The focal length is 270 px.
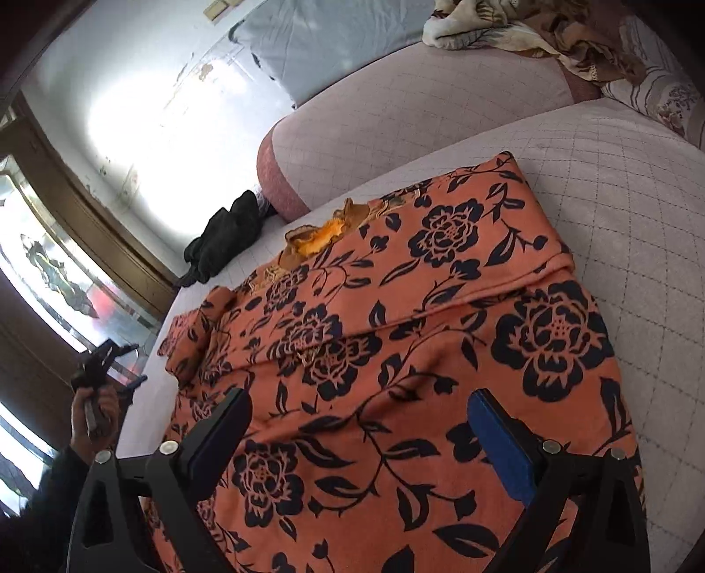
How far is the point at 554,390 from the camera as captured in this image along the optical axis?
103mm

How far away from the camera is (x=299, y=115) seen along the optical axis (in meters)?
0.461

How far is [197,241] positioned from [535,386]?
0.747 meters

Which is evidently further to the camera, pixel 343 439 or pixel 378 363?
pixel 378 363

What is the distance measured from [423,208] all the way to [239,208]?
492 millimetres

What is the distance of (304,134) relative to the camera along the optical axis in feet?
1.501

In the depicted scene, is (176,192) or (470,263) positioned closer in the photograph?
(470,263)

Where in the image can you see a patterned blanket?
(520, 26)

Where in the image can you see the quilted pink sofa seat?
(617, 185)

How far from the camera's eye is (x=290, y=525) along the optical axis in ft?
0.414

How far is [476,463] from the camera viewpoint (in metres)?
0.104

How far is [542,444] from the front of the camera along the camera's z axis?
64mm

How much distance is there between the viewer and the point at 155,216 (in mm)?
941

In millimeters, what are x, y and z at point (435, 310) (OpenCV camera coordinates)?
(52, 1, 175)

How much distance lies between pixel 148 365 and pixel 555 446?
33.72 inches

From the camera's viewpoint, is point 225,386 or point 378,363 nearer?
point 378,363

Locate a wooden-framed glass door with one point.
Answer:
(53, 282)

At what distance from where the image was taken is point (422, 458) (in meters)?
0.121

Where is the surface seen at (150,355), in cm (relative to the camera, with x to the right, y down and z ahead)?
(-62.8, 14.0, 64.2)

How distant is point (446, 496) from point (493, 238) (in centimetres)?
16.7
